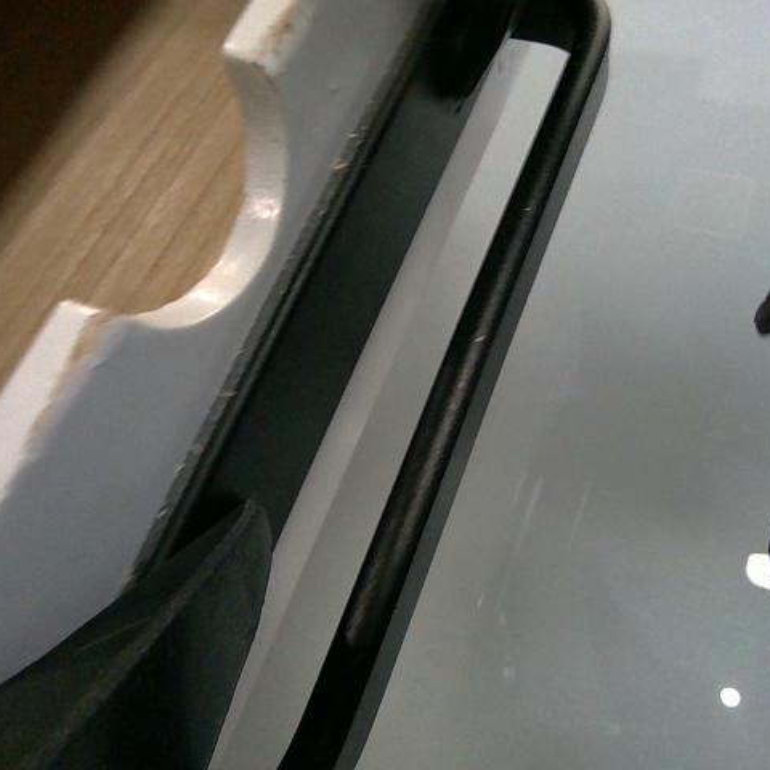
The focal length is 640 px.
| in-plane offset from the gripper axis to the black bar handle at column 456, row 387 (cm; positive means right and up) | [-0.9, +2.1] |
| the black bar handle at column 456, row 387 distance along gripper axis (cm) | 0.8 |
